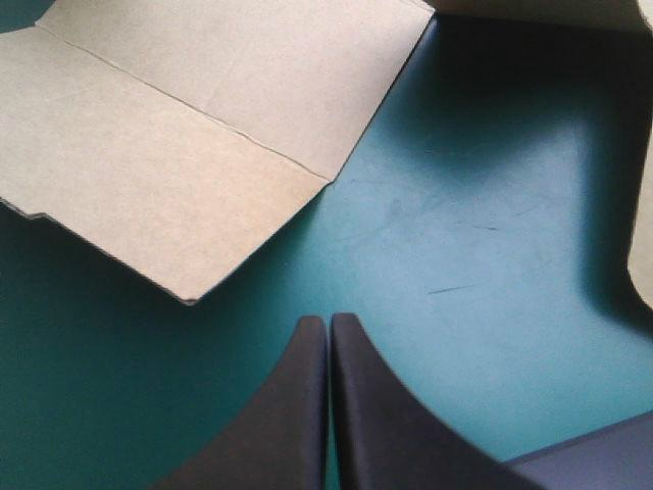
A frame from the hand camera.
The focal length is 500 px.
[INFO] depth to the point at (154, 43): 25.4 cm
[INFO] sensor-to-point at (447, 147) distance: 23.0 cm
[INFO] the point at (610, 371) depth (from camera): 20.0 cm
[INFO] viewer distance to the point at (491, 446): 19.7 cm
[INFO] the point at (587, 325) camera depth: 20.6 cm
